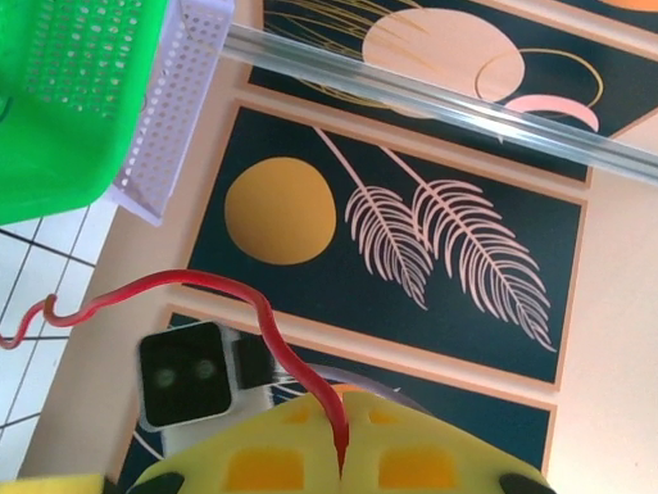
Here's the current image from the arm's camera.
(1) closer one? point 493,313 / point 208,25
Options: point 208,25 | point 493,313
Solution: point 208,25
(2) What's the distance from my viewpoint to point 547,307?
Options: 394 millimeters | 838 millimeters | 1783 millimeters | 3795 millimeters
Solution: 838 millimeters
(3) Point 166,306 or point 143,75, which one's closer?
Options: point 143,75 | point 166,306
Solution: point 143,75
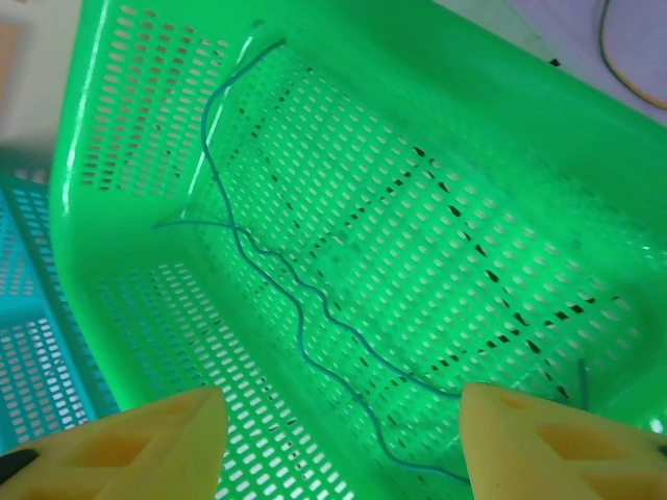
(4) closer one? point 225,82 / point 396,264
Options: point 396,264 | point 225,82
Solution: point 396,264
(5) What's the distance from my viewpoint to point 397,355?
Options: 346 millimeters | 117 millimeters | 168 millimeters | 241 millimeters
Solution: 241 millimeters
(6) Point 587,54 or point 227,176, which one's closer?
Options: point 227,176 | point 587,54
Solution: point 587,54
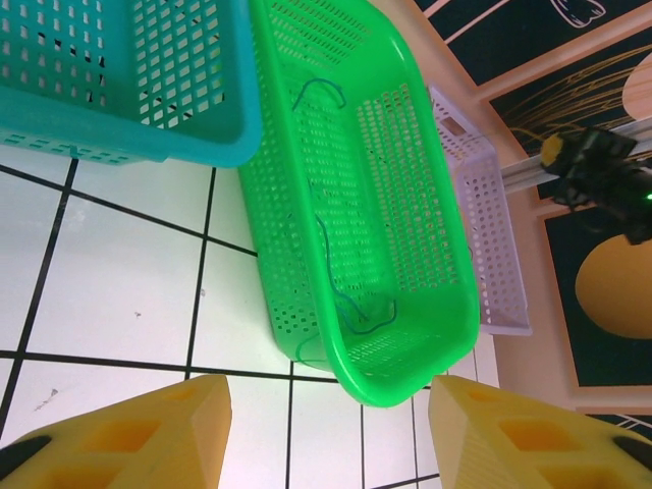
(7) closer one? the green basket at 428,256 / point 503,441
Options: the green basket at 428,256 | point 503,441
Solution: point 503,441
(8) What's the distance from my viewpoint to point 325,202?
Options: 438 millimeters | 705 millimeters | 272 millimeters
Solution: 438 millimeters
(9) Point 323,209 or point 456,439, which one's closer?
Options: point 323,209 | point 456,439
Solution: point 456,439
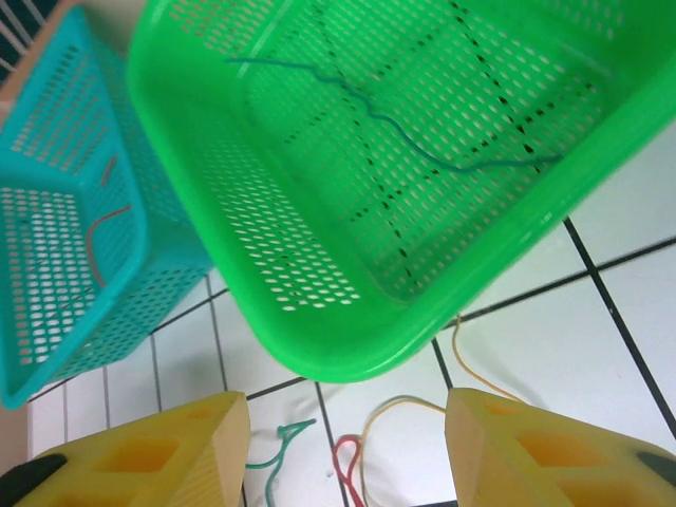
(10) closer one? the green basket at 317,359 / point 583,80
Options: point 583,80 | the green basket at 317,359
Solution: the green basket at 317,359
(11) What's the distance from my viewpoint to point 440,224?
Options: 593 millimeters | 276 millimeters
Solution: 276 millimeters
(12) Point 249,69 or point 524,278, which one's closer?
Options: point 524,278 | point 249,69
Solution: point 524,278
